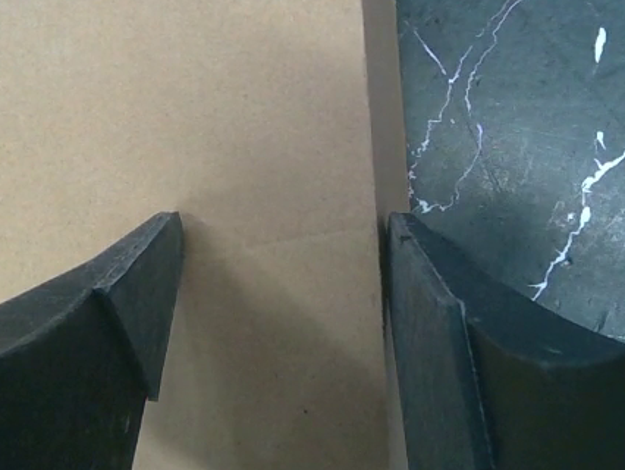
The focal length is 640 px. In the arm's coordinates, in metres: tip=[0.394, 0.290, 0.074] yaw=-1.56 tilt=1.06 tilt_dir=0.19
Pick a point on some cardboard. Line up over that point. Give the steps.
Cardboard: pixel (16, 105)
Going straight down, the gripper lands at: (280, 227)
Gap right in the picture ~ -0.071 m
Gap up in the picture ~ 0.033 m
Picture right, in the arm's axes = (cos(yaw), sin(yaw)) = (cos(-1.56), sin(-1.56)) = (0.011, -1.000)
Picture up, in the arm's axes = (-sin(yaw), cos(yaw)) = (1.000, 0.011)
Move = gap right * picture right + gap up * picture up = -0.071 * (0.011, -1.000) + 0.033 * (1.000, 0.011) = (0.032, 0.071) m
Target = tip + move = (0.394, 0.290) + (0.032, 0.071) = (0.426, 0.361) m
Length of the move = sqrt(0.032**2 + 0.071**2) = 0.078 m
Lined up to begin with (within 0.02 m)? 0.078 >= 0.02, so no
